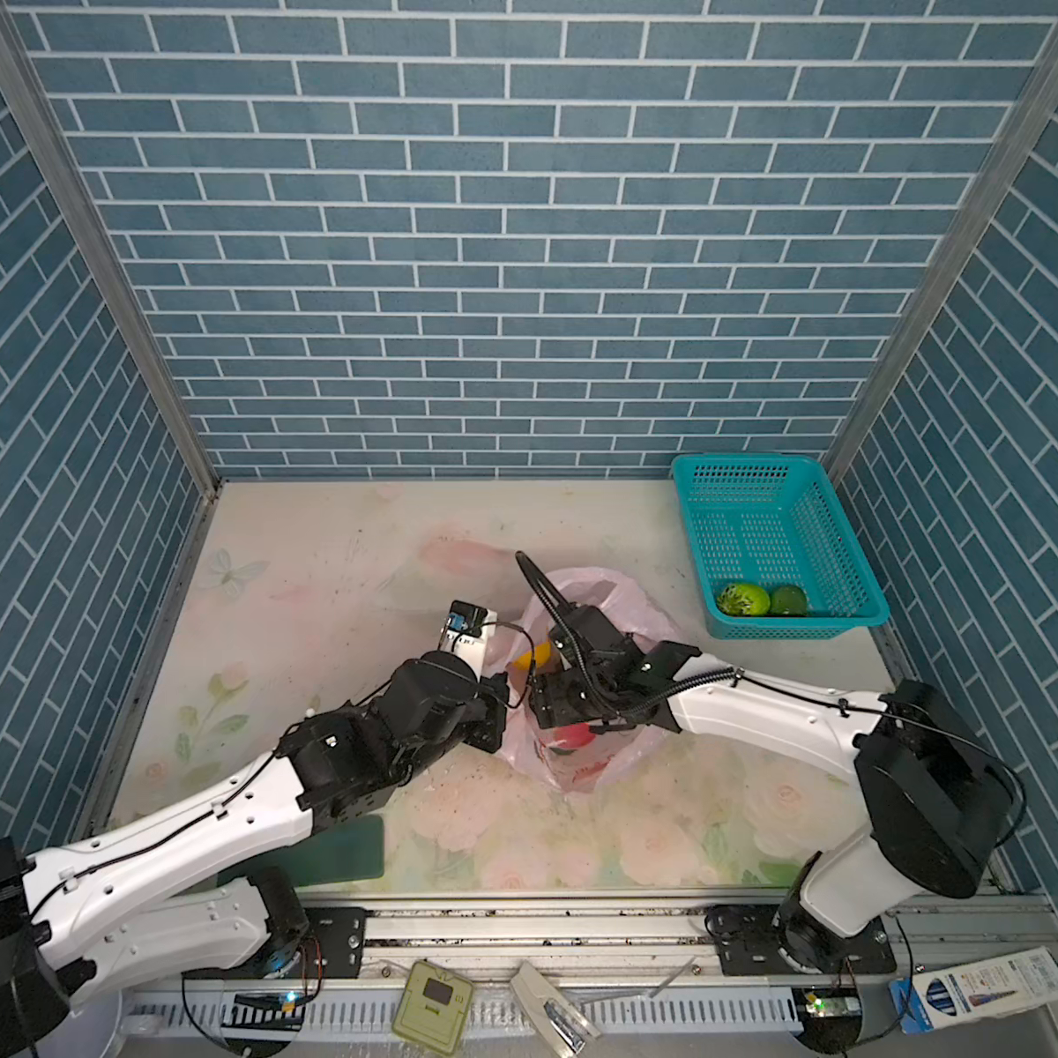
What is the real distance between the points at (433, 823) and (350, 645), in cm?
30.5
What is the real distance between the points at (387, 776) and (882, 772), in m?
0.37
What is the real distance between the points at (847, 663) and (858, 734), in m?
0.59
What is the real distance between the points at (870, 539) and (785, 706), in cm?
77.2
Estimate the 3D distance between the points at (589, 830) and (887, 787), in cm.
46.5
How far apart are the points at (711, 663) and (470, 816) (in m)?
0.41
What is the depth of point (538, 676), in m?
0.81
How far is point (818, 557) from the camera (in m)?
1.19
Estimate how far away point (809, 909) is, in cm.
64.1
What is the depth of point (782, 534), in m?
1.17
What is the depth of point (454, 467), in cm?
127.0
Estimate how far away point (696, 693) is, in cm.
58.9
